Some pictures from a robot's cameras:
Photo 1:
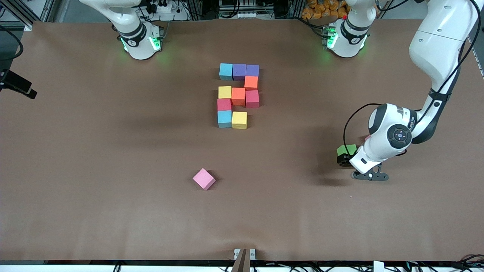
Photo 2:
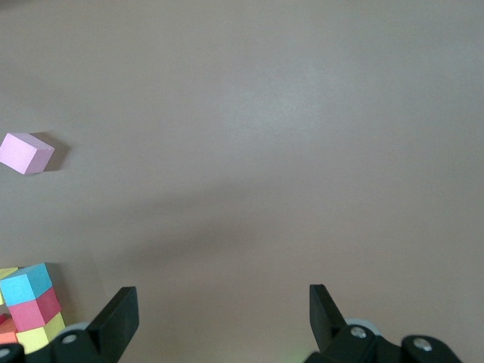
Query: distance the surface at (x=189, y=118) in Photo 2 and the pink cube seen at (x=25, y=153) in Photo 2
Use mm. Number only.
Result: 323
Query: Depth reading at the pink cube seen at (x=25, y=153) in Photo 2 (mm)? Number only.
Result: 563
